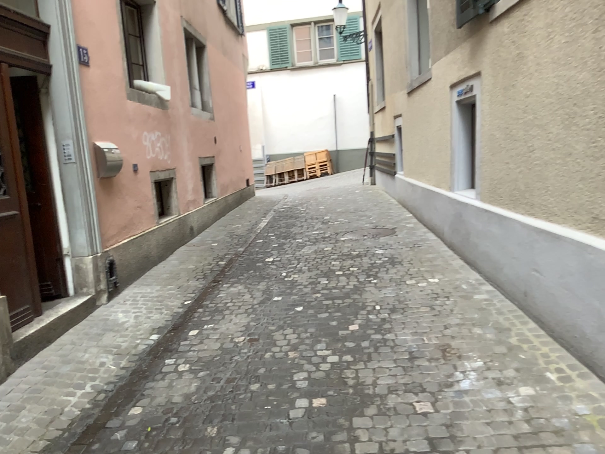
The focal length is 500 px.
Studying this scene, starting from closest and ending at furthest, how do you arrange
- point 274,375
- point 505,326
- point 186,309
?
point 274,375
point 505,326
point 186,309

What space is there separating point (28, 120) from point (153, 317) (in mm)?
1933

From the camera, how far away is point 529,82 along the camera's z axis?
11.3ft

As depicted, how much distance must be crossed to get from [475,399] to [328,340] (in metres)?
1.17

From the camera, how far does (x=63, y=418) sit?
110 inches

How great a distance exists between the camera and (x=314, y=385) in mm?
2967

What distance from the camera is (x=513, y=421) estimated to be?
96.0 inches

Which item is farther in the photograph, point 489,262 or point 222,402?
point 489,262

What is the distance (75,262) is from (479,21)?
162 inches

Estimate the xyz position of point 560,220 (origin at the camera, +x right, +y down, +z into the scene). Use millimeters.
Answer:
(1612, -45, 3072)

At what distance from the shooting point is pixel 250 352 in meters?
3.51

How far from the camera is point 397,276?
4.93m

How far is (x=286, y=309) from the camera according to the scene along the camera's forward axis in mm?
4305

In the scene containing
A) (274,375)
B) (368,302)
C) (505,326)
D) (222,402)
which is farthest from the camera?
(368,302)

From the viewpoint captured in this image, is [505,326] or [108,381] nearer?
[108,381]

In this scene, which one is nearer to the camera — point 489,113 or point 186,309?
point 489,113

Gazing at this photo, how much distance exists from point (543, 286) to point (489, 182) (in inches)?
51.7

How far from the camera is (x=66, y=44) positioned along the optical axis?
4.25 m

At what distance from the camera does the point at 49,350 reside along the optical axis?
3.63m

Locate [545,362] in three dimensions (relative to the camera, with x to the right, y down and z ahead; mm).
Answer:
(1495, 809, 3010)

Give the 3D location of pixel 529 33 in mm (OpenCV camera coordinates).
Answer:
(1574, -1316, 3396)

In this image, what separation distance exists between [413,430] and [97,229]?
331 centimetres

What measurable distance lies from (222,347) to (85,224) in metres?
1.82
